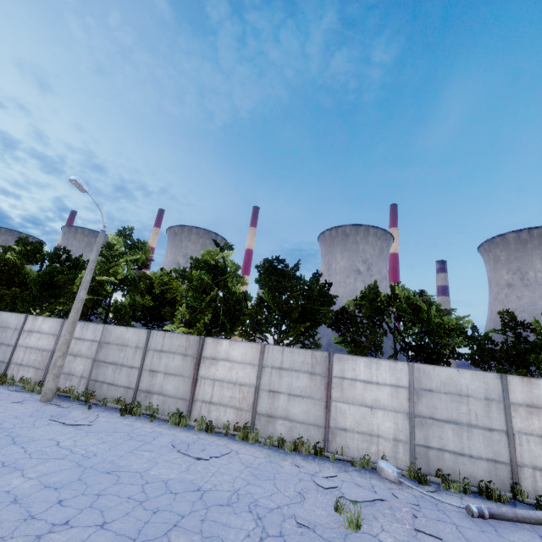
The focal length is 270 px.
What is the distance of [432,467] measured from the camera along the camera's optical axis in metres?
9.47

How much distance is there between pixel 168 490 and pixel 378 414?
7.65m

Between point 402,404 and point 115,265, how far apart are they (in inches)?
740

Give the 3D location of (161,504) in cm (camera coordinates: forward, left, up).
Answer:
(584, 236, -502)

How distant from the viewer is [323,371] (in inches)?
446

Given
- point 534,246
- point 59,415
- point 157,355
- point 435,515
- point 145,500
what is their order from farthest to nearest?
point 534,246 > point 157,355 > point 59,415 > point 435,515 > point 145,500

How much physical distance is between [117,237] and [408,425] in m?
22.2

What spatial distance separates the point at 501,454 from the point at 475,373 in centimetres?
254

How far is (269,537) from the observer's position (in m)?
5.25

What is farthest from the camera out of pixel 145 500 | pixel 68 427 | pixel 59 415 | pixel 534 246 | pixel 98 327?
pixel 534 246

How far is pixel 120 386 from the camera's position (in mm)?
13430

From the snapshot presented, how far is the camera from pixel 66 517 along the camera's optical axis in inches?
198

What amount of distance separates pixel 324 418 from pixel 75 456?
8.24 metres

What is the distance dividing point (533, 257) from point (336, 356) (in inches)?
3512

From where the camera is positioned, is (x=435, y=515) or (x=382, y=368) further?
(x=382, y=368)

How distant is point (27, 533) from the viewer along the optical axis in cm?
455

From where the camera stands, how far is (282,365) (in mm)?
11820

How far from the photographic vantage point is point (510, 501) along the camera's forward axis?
328 inches

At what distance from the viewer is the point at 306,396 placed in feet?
36.7

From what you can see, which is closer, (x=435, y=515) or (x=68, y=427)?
(x=435, y=515)

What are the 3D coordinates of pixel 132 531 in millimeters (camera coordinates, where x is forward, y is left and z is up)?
(4914, 2511, -4722)

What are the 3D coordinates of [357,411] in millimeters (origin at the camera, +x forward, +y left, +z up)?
(10547, -3378, -5455)

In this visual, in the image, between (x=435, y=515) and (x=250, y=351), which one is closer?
(x=435, y=515)
